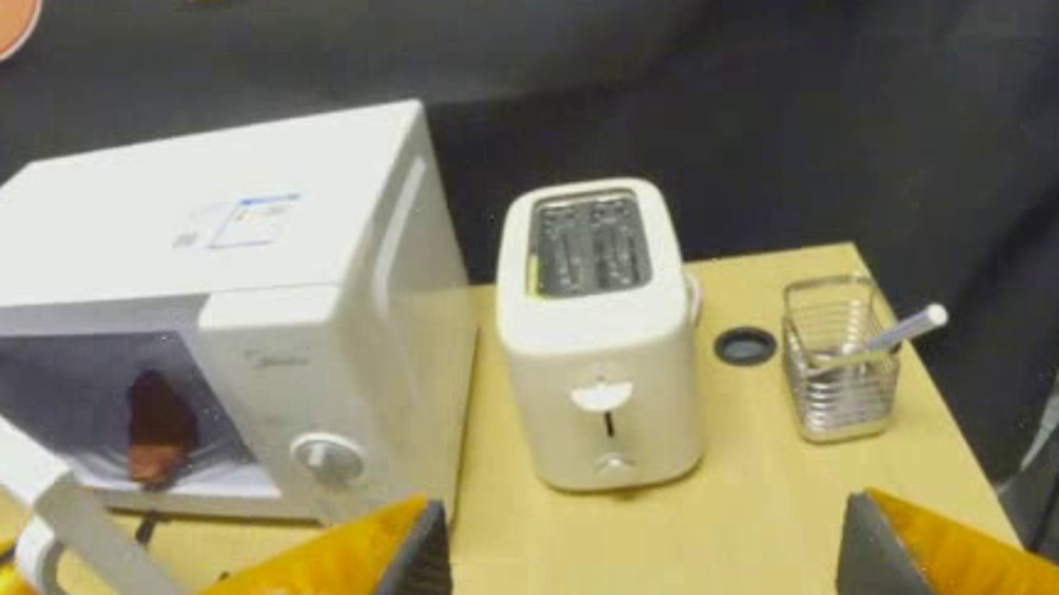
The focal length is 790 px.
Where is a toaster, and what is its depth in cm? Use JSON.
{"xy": [595, 335], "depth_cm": 49.4}
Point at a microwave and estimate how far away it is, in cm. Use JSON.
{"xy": [261, 252], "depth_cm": 43.7}
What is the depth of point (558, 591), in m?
0.471
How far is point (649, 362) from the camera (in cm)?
50.2
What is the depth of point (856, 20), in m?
0.820
